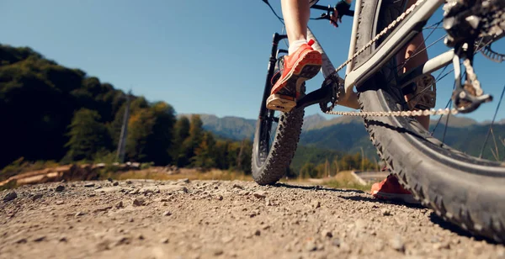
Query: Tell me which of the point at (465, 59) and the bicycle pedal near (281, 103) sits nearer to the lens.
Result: The point at (465, 59)
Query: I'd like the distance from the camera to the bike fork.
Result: About 152.2 cm
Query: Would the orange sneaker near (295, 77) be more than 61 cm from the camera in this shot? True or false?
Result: True
